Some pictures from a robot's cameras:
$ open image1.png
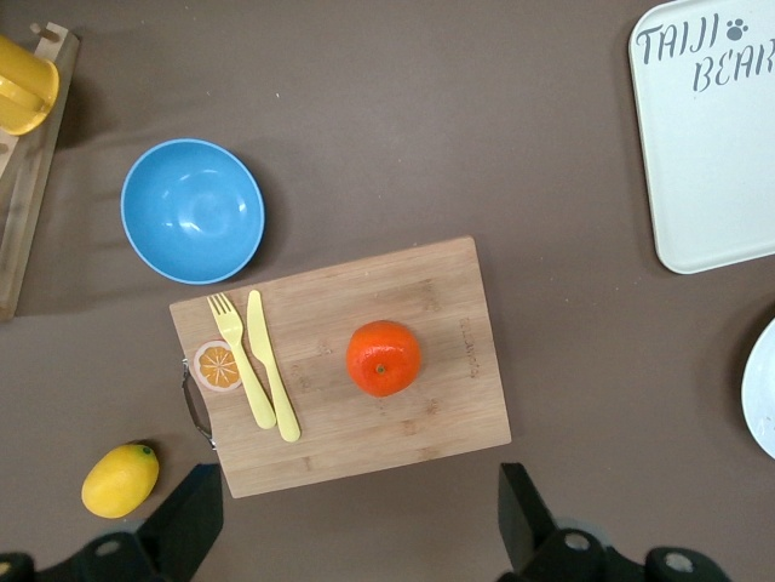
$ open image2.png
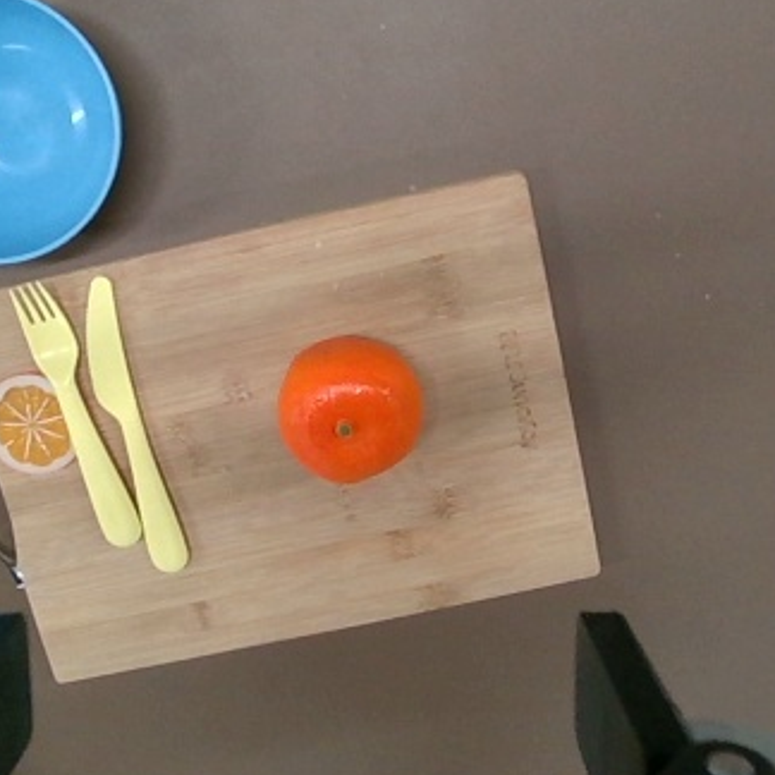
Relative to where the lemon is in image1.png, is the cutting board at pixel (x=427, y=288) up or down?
up
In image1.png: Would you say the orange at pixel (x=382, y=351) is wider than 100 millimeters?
nope
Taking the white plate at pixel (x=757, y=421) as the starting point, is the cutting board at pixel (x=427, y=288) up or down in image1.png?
up
